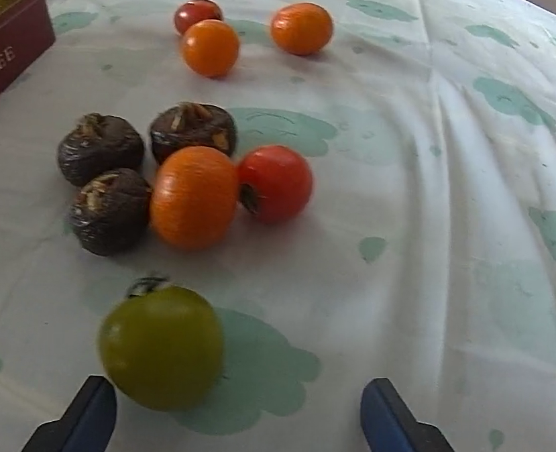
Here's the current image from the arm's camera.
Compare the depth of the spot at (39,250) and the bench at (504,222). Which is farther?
The bench at (504,222) is the farther one.
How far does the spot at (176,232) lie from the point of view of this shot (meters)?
About 0.14 m.
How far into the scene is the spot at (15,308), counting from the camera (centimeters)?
The camera is 13 cm from the spot at (15,308).
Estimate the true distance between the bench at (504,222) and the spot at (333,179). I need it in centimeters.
Best guess: 9 cm.
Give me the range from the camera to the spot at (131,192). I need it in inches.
I'd say 6 in.
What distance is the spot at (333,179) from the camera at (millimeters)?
Roughly 188 mm.
